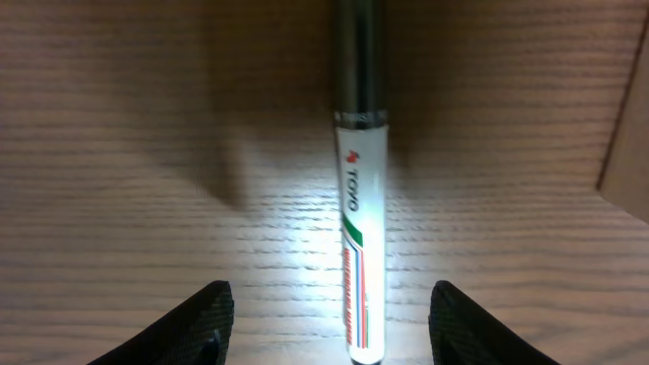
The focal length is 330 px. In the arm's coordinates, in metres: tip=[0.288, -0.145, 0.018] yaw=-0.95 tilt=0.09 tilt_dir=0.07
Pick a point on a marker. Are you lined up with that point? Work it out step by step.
Marker: pixel (359, 115)
Spot straight below the gripper: (320, 243)
Gap right in the image: about 0.010 m
Gap up in the image: about 0.050 m
Image right, in the arm's axes = (cos(yaw), sin(yaw)) = (cos(-0.95), sin(-0.95)) = (0.582, -0.813)
Image up, in the arm's axes = (-sin(yaw), cos(yaw)) = (0.813, 0.582)
Move = gap right * image right + gap up * image up = 0.010 * (0.582, -0.813) + 0.050 * (0.813, 0.582) = (0.046, 0.021) m
Goal = tip + move = (0.288, -0.145) + (0.046, 0.021) = (0.334, -0.124) m
Length of the move = sqrt(0.046^2 + 0.021^2) = 0.051 m
Lined up (within 0.02 m)? 0.051 >= 0.02, so no
